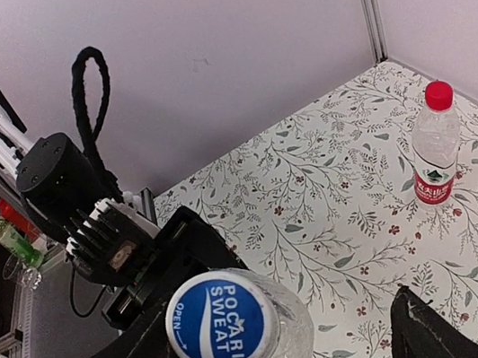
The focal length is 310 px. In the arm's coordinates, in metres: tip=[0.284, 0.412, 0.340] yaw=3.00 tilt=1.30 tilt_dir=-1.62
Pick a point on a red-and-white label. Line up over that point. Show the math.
Red-and-white label: pixel (434, 179)
Where the gripper would land: (286, 307)
Offset right in the picture ≈ 0.128 m
Offset up in the picture ≈ 0.212 m
Picture right, in the arm's axes = (cos(yaw), sin(yaw)) = (cos(3.00), sin(3.00)) = (-0.990, 0.141)
Picture up, in the arm's axes = (-sin(yaw), cos(yaw)) = (-0.141, -0.990)
Move = offset right × picture right + offset up × picture up = 0.128 × (-0.990, 0.141) + 0.212 × (-0.141, -0.990) = (-0.157, -0.192) m
New position = tip + move = (0.284, 0.412) + (-0.157, -0.192) = (0.127, 0.220) m
Distance to move = √((-0.157)² + (-0.192)²) = 0.248 m
Lined up already (within 0.02 m)? 0.248 ≥ 0.02, so no
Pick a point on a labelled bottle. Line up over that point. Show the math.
Labelled bottle: pixel (436, 130)
Where the gripper would land: (286, 307)
Offset right in the picture ≈ 0.134 m
Offset up in the picture ≈ 0.222 m
Picture right, in the arm's axes = (cos(yaw), sin(yaw)) = (cos(3.00), sin(3.00)) = (-0.990, 0.141)
Picture up, in the arm's axes = (-sin(yaw), cos(yaw)) = (-0.141, -0.990)
Move = offset right × picture right + offset up × picture up = 0.134 × (-0.990, 0.141) + 0.222 × (-0.141, -0.990) = (-0.164, -0.201) m
New position = tip + move = (0.284, 0.412) + (-0.164, -0.201) = (0.120, 0.211) m
Distance to move = √((-0.164)² + (-0.201)²) = 0.259 m
Lined up already (within 0.02 m)? 0.259 ≥ 0.02, so no
